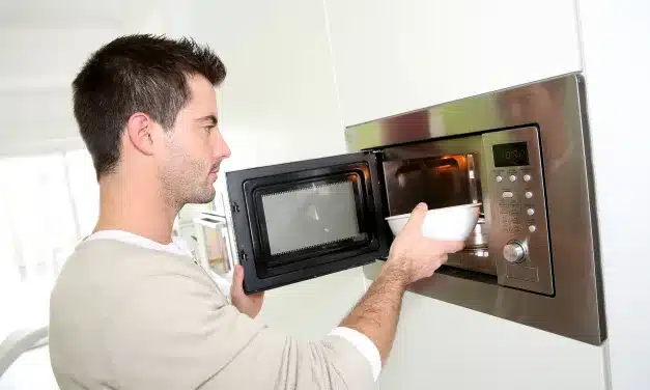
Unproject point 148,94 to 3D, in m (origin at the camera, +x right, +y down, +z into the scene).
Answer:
(-0.32, -0.18, 0.79)

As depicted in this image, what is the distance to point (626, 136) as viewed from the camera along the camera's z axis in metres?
0.57

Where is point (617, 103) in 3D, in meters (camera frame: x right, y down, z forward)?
(0.38, -0.12, 0.57)

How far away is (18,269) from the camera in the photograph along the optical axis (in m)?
2.24

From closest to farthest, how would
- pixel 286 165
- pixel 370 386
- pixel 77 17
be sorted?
1. pixel 370 386
2. pixel 286 165
3. pixel 77 17

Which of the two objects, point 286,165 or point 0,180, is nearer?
point 286,165

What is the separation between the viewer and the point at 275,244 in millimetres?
889

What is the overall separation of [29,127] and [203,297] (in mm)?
2153

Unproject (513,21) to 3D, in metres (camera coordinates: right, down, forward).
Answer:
(0.27, -0.25, 0.63)

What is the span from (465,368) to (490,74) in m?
0.53

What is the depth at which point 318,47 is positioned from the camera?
107 cm

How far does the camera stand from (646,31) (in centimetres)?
57

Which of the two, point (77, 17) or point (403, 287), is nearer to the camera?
point (403, 287)

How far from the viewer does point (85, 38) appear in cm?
225

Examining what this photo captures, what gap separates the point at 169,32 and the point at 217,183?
0.81 metres

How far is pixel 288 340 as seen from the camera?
0.66 m

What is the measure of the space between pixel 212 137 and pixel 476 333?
0.61 m

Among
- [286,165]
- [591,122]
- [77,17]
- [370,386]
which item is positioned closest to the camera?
[591,122]

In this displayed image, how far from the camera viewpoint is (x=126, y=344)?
0.63m

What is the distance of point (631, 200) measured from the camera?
0.58 metres

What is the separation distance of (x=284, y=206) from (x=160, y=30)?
5.64 ft

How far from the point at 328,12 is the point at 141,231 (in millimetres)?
636

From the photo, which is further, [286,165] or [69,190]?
[69,190]
